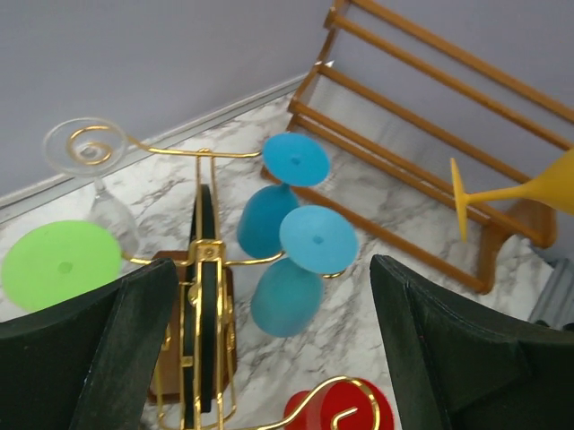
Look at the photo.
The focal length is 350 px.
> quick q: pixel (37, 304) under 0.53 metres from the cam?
yes
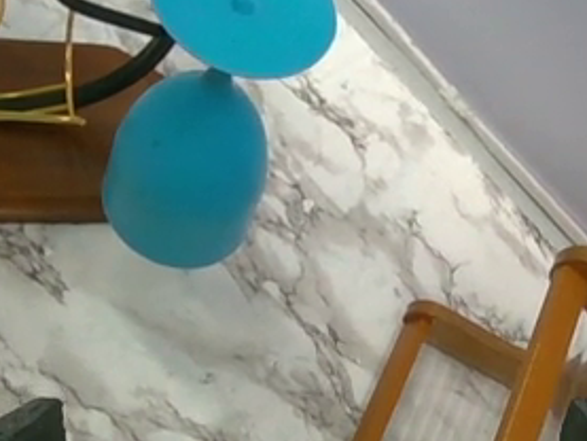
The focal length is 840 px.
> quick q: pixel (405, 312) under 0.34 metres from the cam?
no
